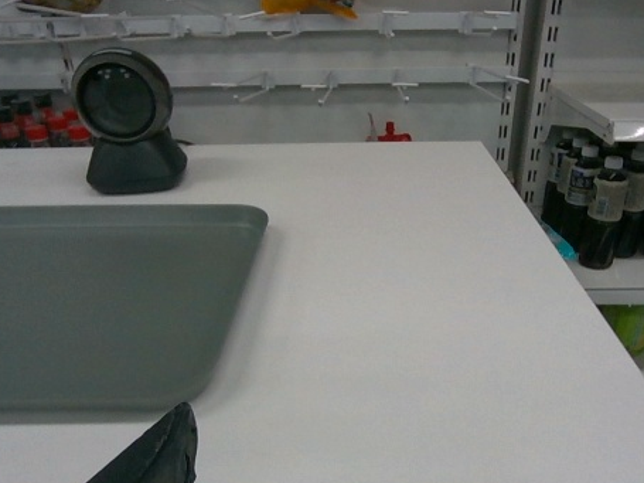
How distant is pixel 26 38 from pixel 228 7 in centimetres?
39.7

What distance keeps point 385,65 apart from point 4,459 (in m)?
1.04

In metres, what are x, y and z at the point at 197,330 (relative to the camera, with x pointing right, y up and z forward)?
(-0.080, -0.058, 0.371)

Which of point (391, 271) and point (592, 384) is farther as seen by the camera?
point (391, 271)

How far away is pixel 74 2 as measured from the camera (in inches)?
43.57

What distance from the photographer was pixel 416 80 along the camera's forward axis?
1176 mm

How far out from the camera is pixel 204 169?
0.68 metres

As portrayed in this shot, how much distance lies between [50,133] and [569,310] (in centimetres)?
94.3

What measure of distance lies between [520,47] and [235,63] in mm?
580

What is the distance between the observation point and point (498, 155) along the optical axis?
4.109 ft

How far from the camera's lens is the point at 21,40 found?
1.18m

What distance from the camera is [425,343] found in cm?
34.9

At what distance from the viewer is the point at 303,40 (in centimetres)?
116.2

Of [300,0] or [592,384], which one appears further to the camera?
[300,0]

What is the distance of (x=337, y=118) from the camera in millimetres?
1229

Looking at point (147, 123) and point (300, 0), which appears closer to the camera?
point (147, 123)

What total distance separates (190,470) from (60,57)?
1285 mm

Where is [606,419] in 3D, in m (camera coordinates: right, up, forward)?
(0.149, -0.094, 0.278)

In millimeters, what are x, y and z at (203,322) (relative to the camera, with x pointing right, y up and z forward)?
(-79, -54, 381)

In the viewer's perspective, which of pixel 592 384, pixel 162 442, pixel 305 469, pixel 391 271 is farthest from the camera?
pixel 391 271

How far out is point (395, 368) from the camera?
328 mm

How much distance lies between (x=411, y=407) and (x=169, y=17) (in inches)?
41.27

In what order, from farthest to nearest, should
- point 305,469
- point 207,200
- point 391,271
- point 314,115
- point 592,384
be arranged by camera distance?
point 314,115 → point 207,200 → point 391,271 → point 592,384 → point 305,469
